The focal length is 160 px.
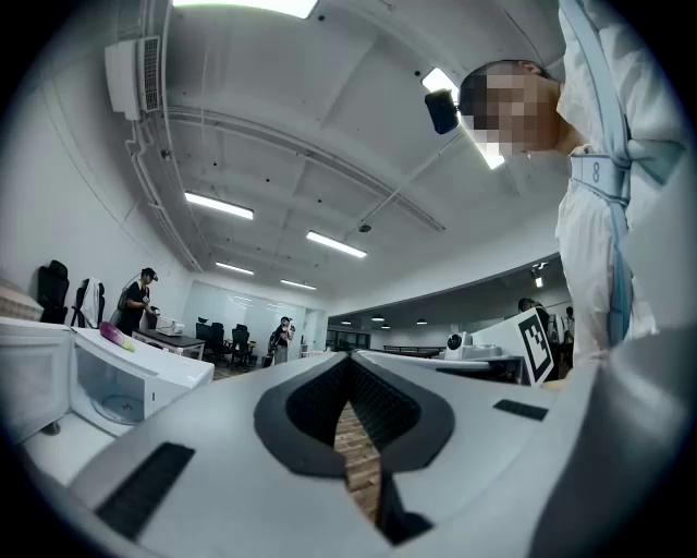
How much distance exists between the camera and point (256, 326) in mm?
5269

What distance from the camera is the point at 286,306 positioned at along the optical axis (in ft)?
19.503

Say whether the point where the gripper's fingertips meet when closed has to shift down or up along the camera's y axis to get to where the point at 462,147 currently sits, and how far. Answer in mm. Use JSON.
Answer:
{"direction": "up", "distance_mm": 1780}

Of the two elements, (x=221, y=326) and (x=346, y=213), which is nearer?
(x=346, y=213)

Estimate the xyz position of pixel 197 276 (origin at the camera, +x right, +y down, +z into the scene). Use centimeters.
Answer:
(-533.4, 1.9, 462.4)

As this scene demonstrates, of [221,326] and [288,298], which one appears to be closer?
[221,326]

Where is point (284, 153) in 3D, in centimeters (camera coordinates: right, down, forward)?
(-97.2, -186.5, 207.5)

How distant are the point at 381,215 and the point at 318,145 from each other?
1767 millimetres

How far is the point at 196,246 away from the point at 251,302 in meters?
2.656

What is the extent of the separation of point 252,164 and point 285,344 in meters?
3.650

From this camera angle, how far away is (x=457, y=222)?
280.7 cm

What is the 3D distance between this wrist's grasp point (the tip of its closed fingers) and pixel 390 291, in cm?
412.1

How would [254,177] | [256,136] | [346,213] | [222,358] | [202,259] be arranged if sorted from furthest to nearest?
[202,259], [222,358], [346,213], [254,177], [256,136]

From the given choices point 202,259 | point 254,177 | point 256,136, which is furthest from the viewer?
point 202,259

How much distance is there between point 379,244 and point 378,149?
8.009 feet

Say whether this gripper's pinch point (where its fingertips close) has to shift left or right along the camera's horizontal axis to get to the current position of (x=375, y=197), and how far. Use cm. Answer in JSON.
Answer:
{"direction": "right", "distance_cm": 47.5}

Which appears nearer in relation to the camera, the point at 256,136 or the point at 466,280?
the point at 256,136

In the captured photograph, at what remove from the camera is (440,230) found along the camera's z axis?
10.223ft

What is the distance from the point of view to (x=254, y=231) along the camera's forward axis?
4.075 m

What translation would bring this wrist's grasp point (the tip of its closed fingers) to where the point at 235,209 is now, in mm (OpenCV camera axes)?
(-1726, -1058, 2015)

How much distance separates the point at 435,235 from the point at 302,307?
201.49 inches

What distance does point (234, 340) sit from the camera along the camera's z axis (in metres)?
3.558

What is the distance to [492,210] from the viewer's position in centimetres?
221.2

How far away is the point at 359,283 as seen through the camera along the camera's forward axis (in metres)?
5.297

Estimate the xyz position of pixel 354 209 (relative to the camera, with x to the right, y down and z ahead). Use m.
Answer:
(0.113, -1.328, 3.180)

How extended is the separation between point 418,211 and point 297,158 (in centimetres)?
222.6

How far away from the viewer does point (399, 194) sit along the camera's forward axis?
2.443m
